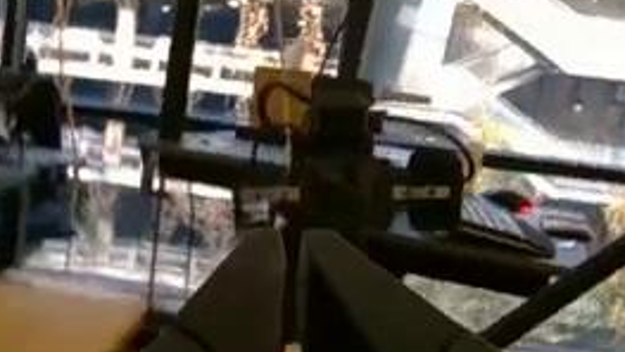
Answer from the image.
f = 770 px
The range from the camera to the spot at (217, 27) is 80.6 inches.
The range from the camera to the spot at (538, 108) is 83.6 inches.
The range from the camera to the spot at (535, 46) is 82.3 inches.
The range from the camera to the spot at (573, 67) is 82.7 inches.
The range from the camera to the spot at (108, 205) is 86.1 inches.
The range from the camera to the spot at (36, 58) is 84.3 inches.
